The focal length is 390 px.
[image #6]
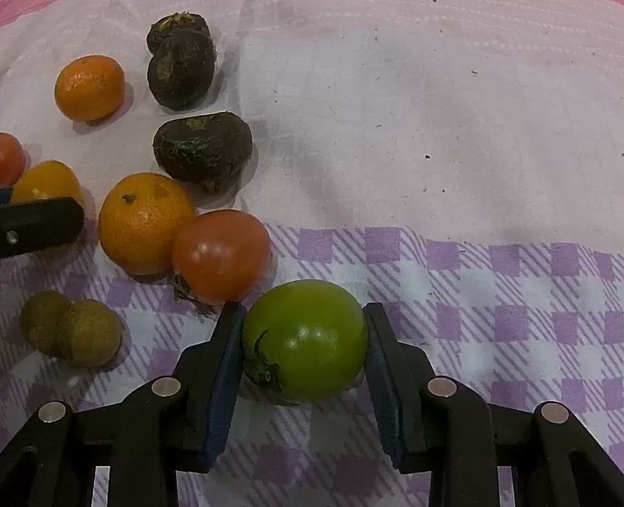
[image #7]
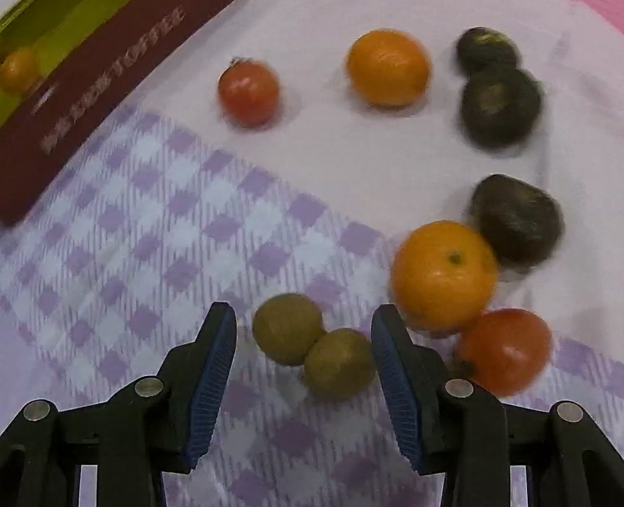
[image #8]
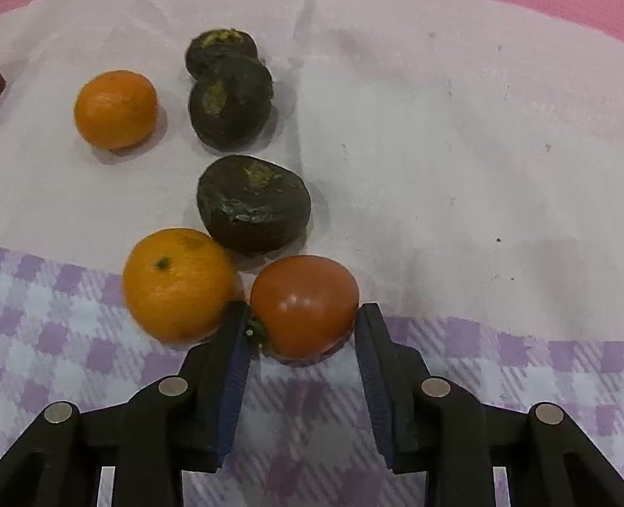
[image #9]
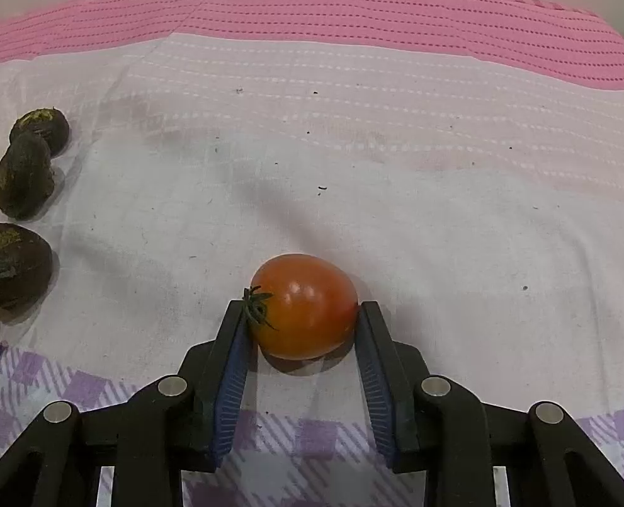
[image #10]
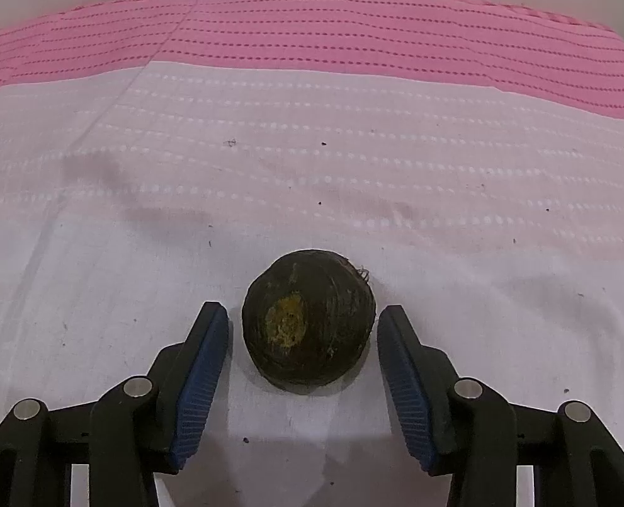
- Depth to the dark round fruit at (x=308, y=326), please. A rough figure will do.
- 99 mm
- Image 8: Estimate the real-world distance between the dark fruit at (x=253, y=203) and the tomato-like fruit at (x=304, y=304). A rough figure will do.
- 38 mm
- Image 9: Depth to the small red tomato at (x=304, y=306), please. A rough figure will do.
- 106 mm
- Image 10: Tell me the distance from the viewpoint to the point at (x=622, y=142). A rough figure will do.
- 202 mm
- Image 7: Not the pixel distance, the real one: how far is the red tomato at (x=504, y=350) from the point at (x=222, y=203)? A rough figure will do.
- 129 mm
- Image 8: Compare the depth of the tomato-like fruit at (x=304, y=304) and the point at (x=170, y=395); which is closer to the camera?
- the point at (x=170, y=395)
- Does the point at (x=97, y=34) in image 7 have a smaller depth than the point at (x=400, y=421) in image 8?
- no
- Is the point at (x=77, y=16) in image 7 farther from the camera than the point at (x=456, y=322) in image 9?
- yes
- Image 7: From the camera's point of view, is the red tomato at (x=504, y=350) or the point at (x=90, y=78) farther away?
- the point at (x=90, y=78)
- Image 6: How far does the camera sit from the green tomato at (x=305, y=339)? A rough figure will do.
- 99 mm
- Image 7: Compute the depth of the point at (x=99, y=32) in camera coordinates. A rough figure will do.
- 163 mm
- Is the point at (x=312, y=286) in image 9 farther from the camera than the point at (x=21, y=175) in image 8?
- no
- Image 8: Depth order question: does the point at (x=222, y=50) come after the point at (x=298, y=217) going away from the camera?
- yes
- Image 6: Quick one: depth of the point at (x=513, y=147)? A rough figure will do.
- 154 mm
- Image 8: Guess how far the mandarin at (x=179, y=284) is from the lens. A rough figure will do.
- 111 mm
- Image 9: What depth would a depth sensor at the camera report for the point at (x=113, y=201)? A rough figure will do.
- 156 mm
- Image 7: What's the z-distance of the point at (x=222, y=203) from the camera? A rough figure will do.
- 170 mm
